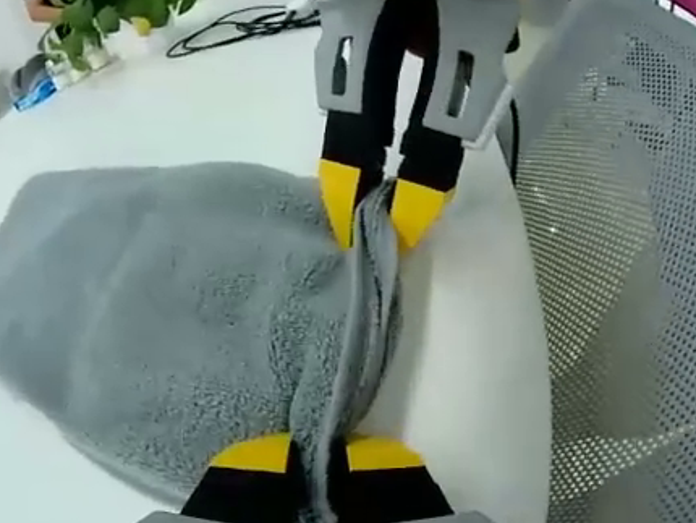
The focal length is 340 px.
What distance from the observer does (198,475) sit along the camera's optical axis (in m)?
0.101

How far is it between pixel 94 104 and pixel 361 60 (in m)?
0.484

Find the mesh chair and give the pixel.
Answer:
[666,306]

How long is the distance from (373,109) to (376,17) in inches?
1.68

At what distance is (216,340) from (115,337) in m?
0.056

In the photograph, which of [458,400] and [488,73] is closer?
[488,73]

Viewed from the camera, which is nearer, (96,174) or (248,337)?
(248,337)

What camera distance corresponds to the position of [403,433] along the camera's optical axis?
0.124 meters

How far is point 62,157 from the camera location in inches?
11.19

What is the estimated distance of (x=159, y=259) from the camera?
0.533 ft

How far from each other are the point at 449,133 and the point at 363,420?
0.119 meters

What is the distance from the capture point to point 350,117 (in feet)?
0.466

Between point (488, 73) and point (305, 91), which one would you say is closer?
point (488, 73)

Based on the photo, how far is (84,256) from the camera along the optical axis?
0.164 metres

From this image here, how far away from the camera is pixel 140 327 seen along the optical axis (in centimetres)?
14.0

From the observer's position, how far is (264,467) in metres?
0.080

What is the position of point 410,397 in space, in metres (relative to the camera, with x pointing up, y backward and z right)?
(-0.056, -0.133, 0.026)

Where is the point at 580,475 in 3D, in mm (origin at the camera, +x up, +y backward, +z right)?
(-89, -101, 102)
